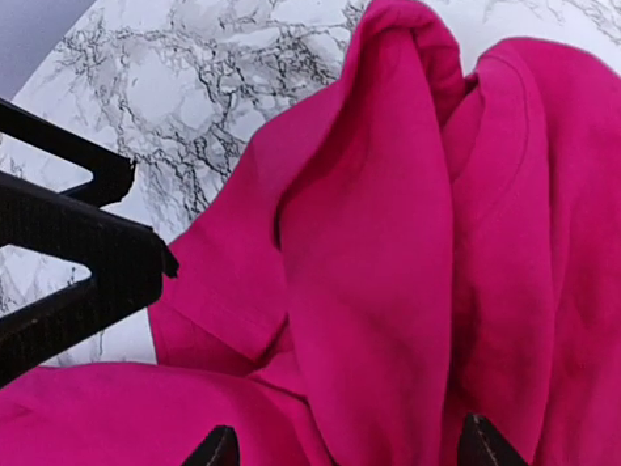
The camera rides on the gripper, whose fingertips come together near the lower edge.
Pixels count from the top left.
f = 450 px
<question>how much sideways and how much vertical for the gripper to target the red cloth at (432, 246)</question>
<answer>Right: 29 mm and up: 18 mm.</answer>
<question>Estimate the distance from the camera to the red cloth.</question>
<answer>141 mm.</answer>
